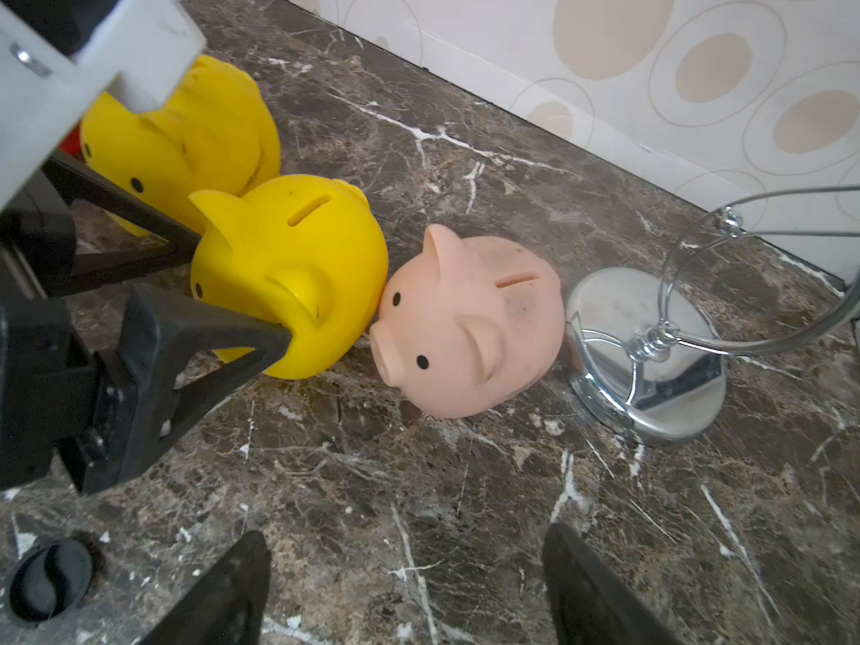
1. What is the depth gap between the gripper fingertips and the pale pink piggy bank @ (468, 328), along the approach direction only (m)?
0.108 m more.
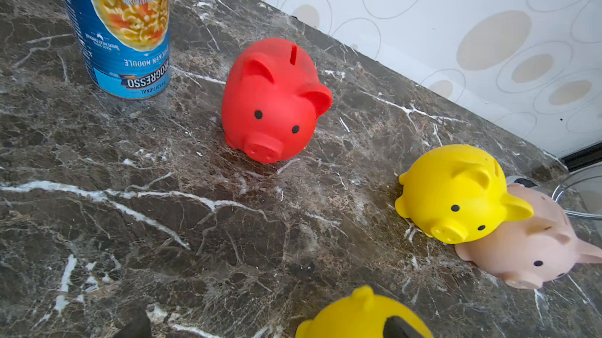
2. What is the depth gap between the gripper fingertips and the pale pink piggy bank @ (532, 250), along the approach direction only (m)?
0.154 m more.
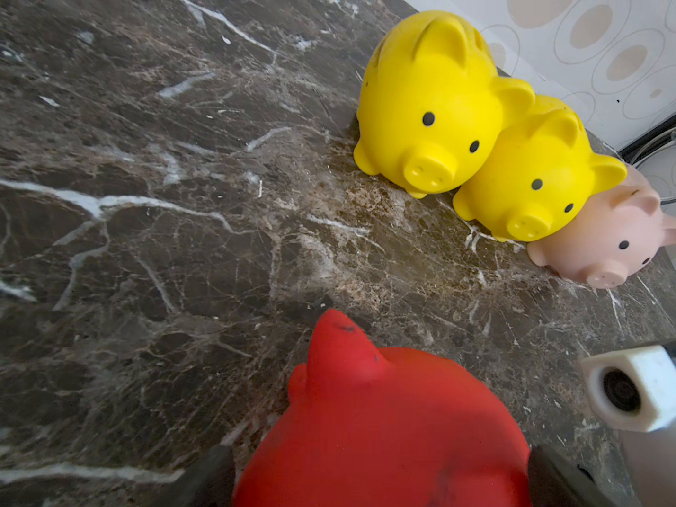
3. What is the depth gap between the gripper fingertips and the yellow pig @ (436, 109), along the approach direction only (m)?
0.152 m more.
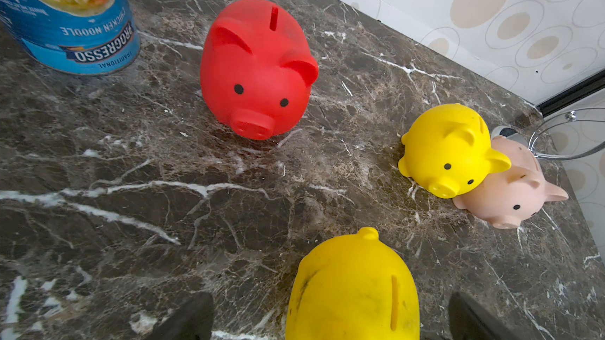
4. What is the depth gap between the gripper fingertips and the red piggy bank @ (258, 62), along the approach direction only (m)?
0.135 m more.
